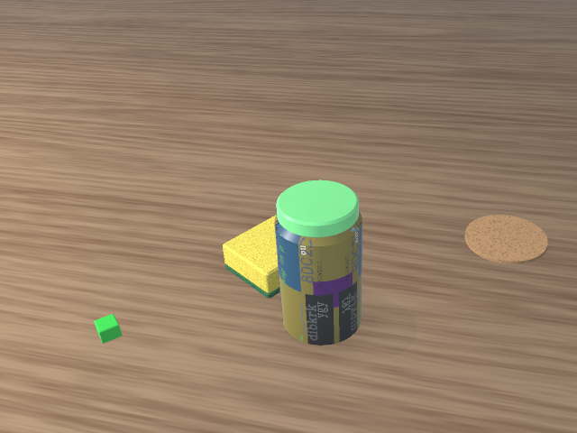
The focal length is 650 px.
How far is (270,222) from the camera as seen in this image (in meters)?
0.70

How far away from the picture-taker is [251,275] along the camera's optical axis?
65.1cm

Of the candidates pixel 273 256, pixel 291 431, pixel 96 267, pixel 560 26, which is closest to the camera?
pixel 291 431

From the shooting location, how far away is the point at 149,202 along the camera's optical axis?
2.658 feet

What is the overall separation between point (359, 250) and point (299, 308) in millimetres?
73

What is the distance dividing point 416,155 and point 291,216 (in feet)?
1.30

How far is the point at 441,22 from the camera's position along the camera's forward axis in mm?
1319

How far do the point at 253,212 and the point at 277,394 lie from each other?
28.1cm

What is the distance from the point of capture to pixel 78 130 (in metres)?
0.99

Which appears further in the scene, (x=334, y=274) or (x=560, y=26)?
(x=560, y=26)

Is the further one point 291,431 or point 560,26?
point 560,26

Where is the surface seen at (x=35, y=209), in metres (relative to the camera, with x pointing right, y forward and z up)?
(-0.317, 0.812, 0.008)

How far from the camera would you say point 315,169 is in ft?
2.80

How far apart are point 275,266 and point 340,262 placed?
11.8 cm

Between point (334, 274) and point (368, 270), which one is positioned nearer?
point (334, 274)

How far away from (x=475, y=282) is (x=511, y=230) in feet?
0.33

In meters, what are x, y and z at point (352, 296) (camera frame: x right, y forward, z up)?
(0.055, 0.563, -0.069)

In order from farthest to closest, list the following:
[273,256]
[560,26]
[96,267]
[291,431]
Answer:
1. [560,26]
2. [96,267]
3. [273,256]
4. [291,431]

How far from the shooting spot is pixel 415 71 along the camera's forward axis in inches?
43.71

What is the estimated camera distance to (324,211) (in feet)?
1.72

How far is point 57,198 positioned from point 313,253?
1.457 ft

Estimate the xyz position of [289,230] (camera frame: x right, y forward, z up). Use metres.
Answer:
(0.001, 0.526, -0.011)

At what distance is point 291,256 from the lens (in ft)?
1.76
